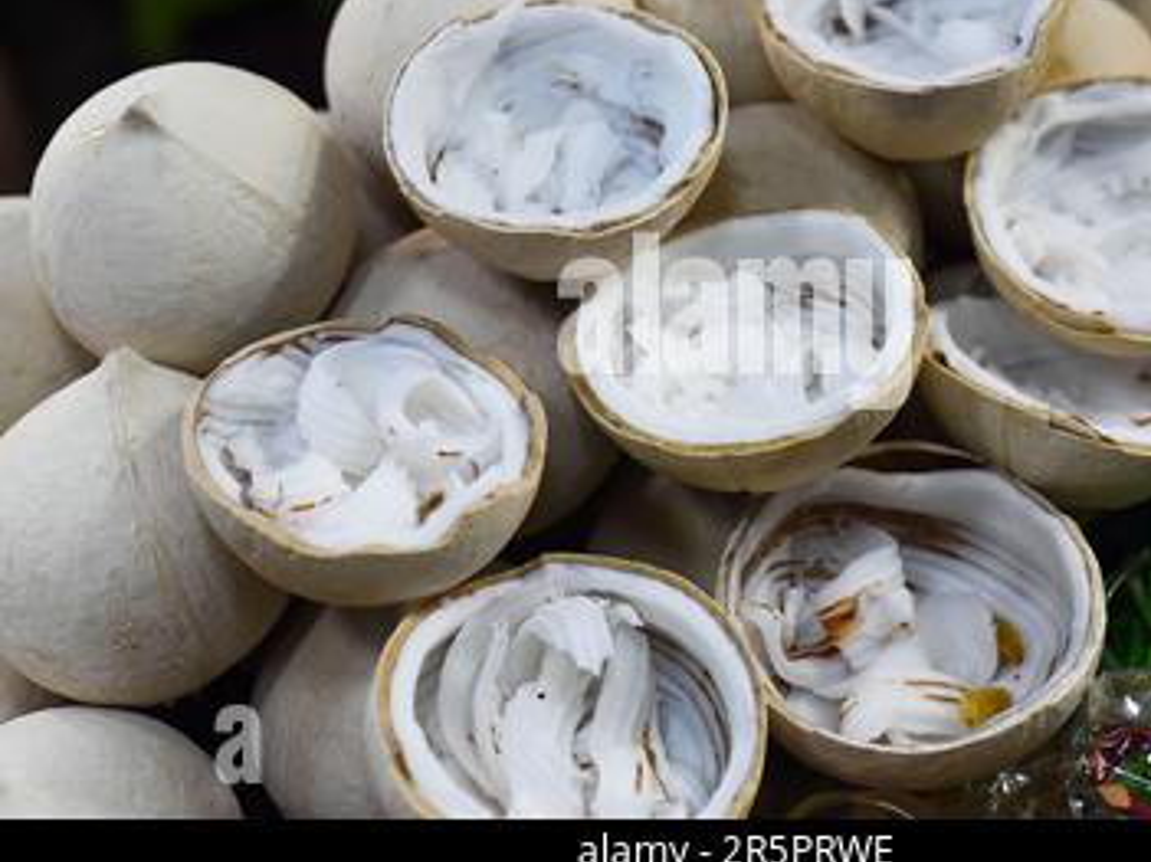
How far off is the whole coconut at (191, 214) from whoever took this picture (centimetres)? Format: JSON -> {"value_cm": 94.9}
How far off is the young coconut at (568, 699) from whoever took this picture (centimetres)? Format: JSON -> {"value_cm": 89.8}
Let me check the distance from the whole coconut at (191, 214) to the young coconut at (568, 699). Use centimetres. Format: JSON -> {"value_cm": 20.2}
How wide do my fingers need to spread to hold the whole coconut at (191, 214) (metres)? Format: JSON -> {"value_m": 0.107}
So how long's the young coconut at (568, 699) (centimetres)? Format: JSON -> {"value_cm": 11.7}
